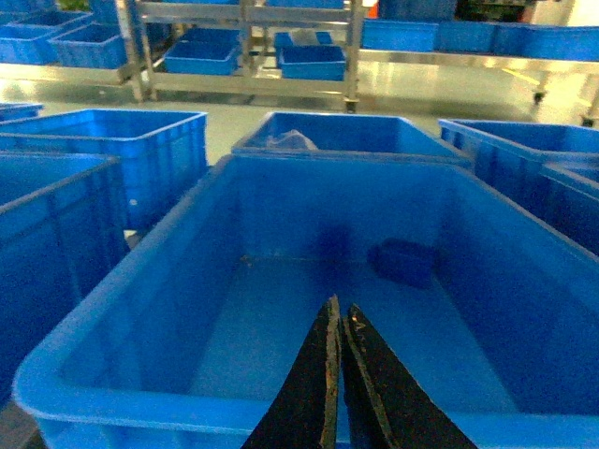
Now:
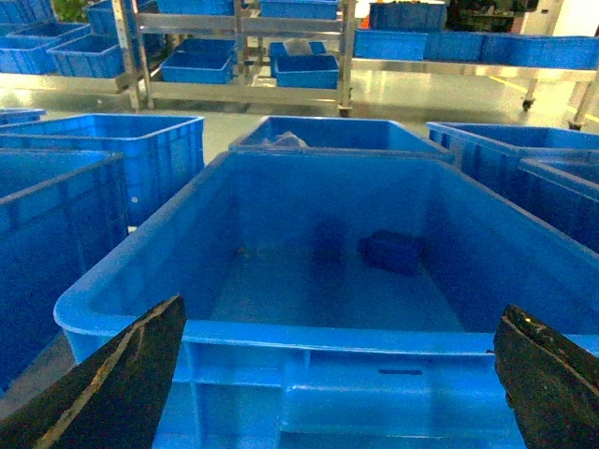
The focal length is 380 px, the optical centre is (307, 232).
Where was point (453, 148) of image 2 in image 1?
[467, 149]
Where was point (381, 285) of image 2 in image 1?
[392, 300]
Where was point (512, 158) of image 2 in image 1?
[532, 163]
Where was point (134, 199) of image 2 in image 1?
[133, 202]
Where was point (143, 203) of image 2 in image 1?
[143, 205]
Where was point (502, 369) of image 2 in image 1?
on the gripper
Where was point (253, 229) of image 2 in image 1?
[256, 236]
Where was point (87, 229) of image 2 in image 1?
[79, 241]
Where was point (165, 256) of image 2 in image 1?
[157, 286]
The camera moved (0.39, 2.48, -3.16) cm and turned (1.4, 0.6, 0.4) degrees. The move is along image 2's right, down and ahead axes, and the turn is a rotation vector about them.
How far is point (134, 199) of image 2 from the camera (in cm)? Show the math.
In image 1: (133, 202)
Lens distortion: small
Corrected for the turn = (133, 202) rotated by (-1.4, -0.6, -0.4) degrees = (128, 212)
Shift in y = 212 - 199 = 13 px
Pixels from centre = 212 - 232 = -20 px
Depth = (focal length * move down - pixels from centre * move ahead) / shift = (380 * 2.48 - (-20) * (-3.16)) / 13 = (942.4 - 63.2) / 13 = 879.2 / 13 = 67.6 cm
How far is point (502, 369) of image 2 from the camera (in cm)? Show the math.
In image 1: it moves with the camera, so can't triangulate
Estimated depth ~ 9.7 cm
